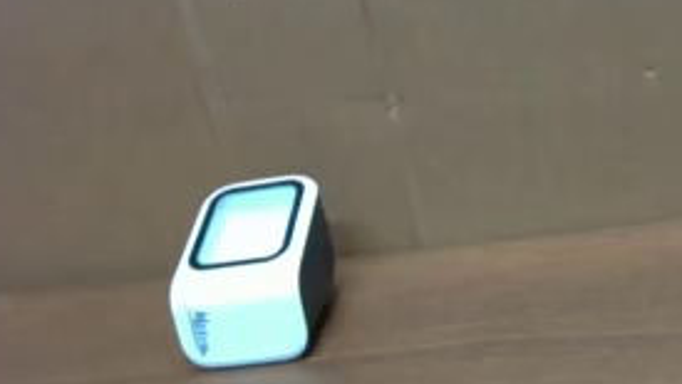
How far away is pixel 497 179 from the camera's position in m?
0.616

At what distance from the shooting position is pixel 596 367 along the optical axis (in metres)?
0.429

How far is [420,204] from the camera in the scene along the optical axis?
25.33 inches

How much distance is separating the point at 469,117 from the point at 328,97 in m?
0.110

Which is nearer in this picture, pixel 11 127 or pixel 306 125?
pixel 306 125

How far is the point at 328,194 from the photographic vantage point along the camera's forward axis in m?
0.666

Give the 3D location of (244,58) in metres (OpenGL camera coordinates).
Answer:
(-0.070, 0.100, -0.645)

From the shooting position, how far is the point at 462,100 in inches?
23.72

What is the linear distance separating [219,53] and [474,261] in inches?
9.90

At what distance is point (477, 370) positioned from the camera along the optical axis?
460 millimetres

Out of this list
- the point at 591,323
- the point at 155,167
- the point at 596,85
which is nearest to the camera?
the point at 591,323

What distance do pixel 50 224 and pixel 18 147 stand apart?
71 millimetres

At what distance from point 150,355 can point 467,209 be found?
25.9cm

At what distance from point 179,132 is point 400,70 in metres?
0.194

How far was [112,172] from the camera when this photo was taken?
0.722 meters

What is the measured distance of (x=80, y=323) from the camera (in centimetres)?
68.7

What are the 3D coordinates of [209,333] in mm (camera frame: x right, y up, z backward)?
(-83, -92, -535)

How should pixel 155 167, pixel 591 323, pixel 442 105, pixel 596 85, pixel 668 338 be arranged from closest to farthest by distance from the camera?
pixel 668 338, pixel 591 323, pixel 596 85, pixel 442 105, pixel 155 167

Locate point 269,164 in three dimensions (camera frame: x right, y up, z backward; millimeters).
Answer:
(-54, 21, -673)

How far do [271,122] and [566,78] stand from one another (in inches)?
9.18

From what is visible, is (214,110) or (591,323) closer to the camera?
(591,323)

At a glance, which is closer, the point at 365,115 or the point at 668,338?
the point at 668,338

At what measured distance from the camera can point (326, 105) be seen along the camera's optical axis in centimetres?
63.9
